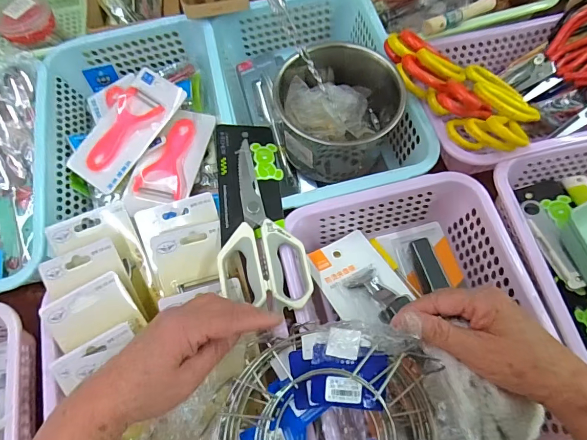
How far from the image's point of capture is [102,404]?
254 mm

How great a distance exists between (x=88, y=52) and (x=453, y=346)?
0.62 metres

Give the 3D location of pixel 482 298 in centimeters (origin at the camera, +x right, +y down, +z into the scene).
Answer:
(14.3, 5.9, 28.9)

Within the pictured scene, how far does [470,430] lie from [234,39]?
0.59 m

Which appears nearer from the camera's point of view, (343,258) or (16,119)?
(343,258)

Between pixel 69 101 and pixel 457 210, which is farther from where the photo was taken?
pixel 69 101

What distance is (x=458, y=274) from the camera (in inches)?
19.17

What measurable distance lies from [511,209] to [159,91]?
18.81 inches

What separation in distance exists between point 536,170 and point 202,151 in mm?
438

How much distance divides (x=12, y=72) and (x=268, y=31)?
1.259 ft

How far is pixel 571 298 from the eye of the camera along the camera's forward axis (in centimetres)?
45.1

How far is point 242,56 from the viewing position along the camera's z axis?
63.0 centimetres

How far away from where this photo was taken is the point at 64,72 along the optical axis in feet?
1.92

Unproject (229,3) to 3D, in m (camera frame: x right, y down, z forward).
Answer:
(-0.097, -0.328, 0.577)

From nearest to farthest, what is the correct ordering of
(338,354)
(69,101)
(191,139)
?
(338,354) < (191,139) < (69,101)

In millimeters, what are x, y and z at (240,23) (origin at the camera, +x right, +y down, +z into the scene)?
(-83, -308, 598)

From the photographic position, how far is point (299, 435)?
340 mm

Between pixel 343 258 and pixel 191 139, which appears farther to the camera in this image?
pixel 191 139

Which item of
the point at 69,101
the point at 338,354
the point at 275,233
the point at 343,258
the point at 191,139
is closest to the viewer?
the point at 338,354

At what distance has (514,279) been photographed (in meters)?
0.41

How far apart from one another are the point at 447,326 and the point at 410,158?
0.932ft

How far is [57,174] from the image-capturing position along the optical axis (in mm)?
497

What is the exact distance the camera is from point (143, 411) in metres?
0.26
